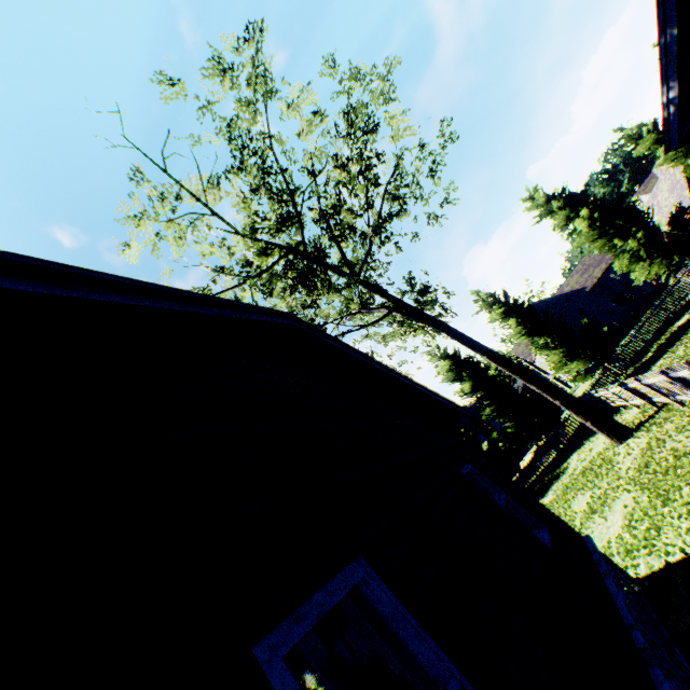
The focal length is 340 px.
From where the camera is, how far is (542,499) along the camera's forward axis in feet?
61.0

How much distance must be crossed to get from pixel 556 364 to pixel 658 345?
7.37 m

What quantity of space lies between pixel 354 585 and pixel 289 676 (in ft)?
2.44

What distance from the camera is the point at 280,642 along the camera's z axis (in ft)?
4.78

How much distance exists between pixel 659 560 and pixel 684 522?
0.92 m

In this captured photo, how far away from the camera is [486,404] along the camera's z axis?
26.9 meters

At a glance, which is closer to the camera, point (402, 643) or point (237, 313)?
point (402, 643)

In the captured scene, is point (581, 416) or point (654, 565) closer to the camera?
point (654, 565)

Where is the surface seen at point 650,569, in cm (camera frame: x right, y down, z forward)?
(578, 425, 653)

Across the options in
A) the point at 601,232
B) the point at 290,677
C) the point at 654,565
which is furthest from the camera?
the point at 601,232

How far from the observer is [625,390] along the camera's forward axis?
43.3ft

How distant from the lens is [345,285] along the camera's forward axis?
21.0m

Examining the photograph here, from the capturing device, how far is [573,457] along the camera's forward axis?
19344mm

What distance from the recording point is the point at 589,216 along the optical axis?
26859 millimetres

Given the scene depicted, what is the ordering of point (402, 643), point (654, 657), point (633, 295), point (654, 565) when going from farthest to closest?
point (633, 295), point (654, 565), point (654, 657), point (402, 643)

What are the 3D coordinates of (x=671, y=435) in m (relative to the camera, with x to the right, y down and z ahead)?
(9.39, 2.59, 9.94)

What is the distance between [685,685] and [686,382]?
24.5 feet

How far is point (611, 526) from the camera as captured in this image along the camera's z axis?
923 centimetres

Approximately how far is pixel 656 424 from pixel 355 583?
14010mm

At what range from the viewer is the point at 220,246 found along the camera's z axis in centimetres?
1558

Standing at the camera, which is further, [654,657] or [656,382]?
[656,382]

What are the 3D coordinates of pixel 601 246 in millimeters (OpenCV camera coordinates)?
(20909, -8055, 28172)

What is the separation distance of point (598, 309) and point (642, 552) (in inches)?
1917
